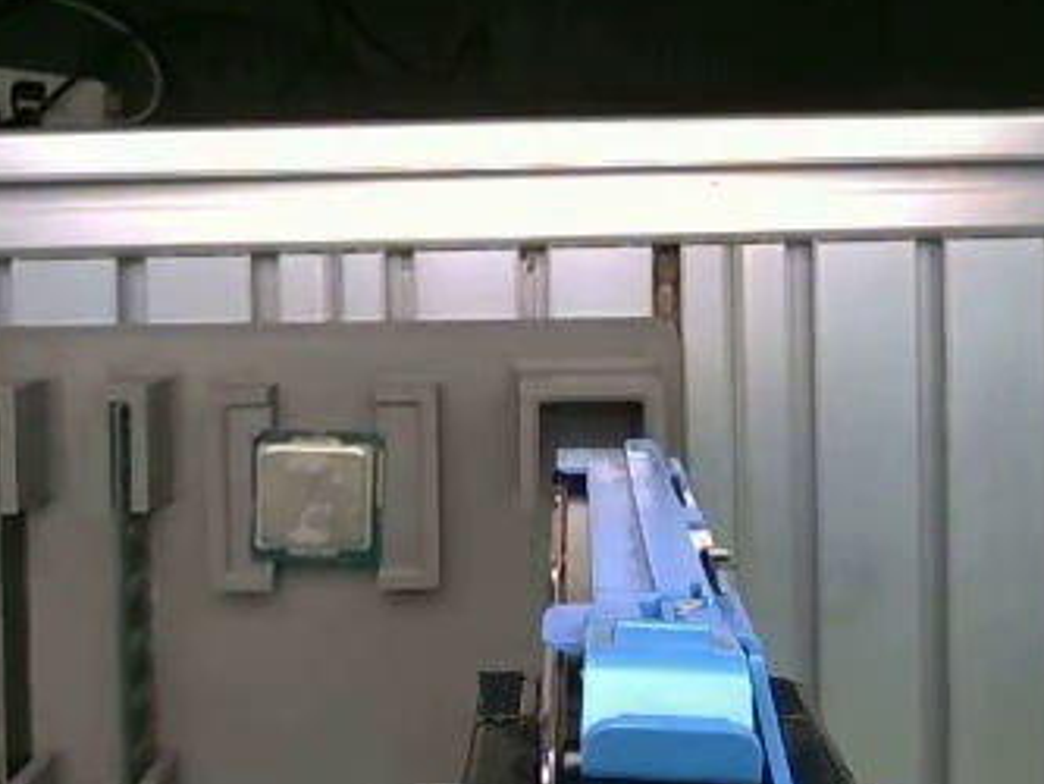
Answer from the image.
Question: is the processor chip thinner than 2.4 inches across
True or false?
Answer: true

Question: Distance from camera: which is greater, the disk or the grey holder plate?
Answer: the grey holder plate

Question: Estimate depth: the processor chip.
Answer: 13.7 inches

